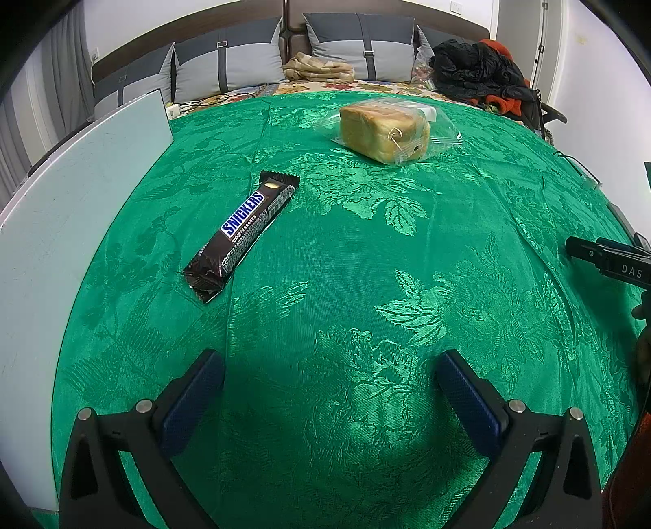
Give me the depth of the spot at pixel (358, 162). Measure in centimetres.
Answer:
22.1
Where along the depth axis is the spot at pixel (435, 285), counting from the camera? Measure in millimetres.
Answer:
136
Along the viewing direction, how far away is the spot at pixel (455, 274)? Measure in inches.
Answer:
5.5
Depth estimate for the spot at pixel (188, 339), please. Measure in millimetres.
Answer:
117
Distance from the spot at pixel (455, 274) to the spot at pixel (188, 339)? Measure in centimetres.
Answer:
15.9
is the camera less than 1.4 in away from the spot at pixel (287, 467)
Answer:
no
